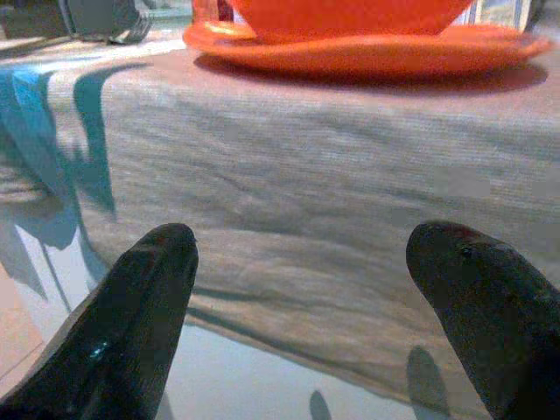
camera range to the point at <248, 339> ... 26.2 cm
camera range to the point at <163, 350> ... 7.3 cm
camera range to the point at <212, 346> ... 29.4 cm
